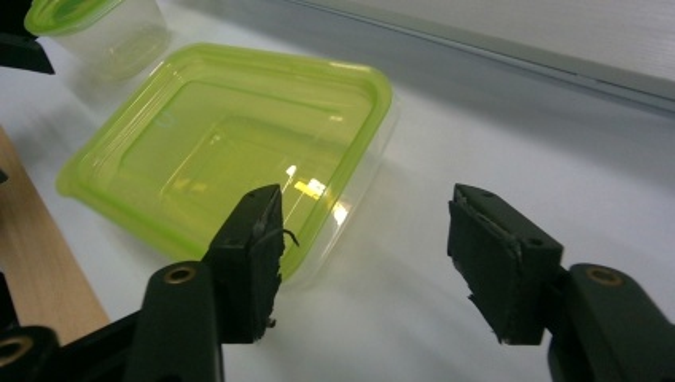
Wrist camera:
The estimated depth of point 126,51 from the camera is 292 millimeters.
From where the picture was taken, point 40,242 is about 233 millimeters away.
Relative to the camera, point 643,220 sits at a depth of 140 millimeters.
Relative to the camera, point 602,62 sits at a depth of 163 millimeters.
